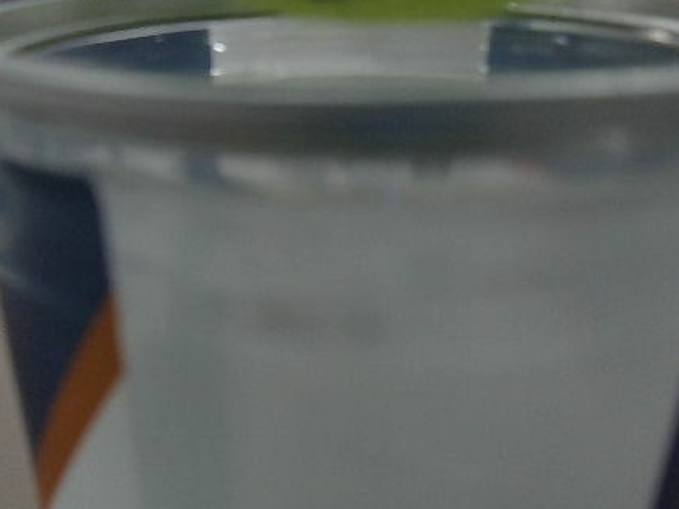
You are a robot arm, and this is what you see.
Measured point to point, point (143, 84) and the holder near (374, 381) are 7.3 cm apart.
Measured point to point, point (127, 90) and point (42, 387) are 6.7 cm apart.
Measured point to point, point (153, 223) and point (198, 466) are 4.8 cm apart.
